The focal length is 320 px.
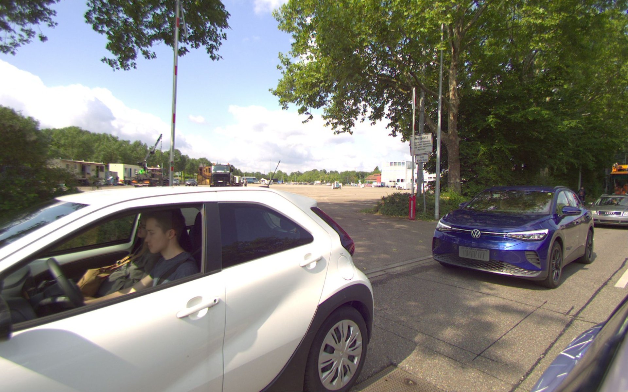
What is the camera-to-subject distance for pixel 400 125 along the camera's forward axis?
26.3 metres

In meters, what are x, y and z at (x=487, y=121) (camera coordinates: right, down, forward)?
(9.44, -3.62, 17.23)

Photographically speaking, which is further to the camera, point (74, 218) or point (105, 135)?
point (105, 135)

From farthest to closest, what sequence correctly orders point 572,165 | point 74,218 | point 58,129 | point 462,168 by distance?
point 58,129, point 572,165, point 462,168, point 74,218

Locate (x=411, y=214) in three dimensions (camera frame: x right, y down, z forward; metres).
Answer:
(4.12, 0.86, 13.15)

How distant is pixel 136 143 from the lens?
74.8 metres

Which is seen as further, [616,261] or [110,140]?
[110,140]

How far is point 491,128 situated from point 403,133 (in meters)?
5.98

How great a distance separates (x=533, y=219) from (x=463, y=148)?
13.4 m

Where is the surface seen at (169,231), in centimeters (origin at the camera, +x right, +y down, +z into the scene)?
(-124, 34, 287)

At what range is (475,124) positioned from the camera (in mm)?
17675

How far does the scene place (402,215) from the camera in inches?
549

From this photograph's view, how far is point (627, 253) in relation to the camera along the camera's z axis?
7.96 meters

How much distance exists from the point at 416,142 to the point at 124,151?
64859mm

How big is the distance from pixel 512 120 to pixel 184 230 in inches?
822

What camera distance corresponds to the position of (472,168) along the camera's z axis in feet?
59.5

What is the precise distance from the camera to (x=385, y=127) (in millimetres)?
21514

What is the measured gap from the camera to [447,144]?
681 inches

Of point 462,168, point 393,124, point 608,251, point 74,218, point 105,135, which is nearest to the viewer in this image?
point 74,218

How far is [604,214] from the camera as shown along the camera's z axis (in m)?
13.9

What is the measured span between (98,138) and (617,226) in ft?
261

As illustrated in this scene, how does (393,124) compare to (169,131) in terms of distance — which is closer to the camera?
(169,131)

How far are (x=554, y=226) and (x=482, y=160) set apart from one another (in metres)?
13.4
